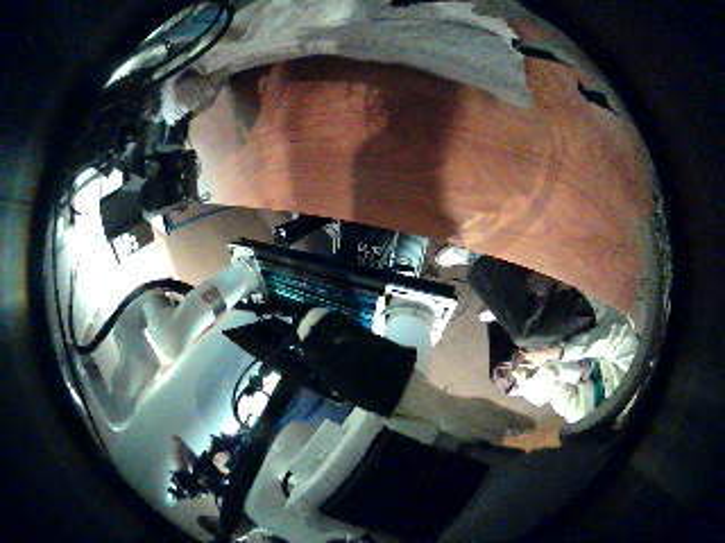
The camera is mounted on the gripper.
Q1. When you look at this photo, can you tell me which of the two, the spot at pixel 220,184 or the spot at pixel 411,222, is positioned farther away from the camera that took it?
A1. The spot at pixel 220,184.

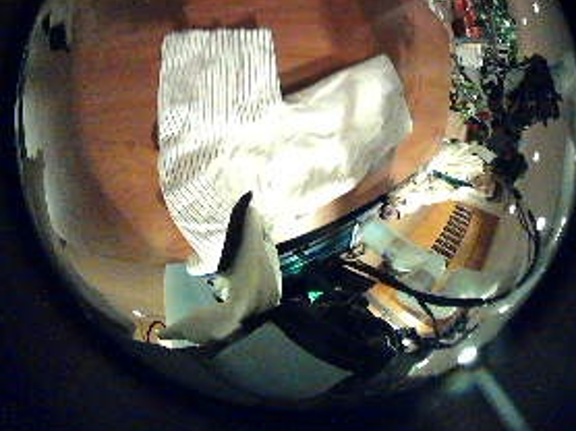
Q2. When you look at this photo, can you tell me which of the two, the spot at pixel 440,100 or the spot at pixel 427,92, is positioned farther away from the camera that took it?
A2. The spot at pixel 440,100.

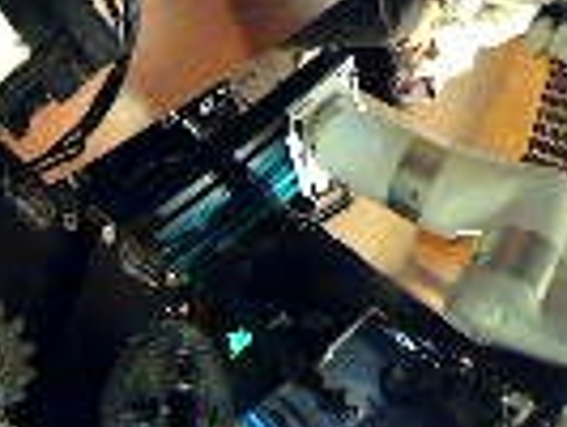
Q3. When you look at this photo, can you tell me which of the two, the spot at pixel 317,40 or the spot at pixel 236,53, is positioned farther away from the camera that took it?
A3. The spot at pixel 317,40.

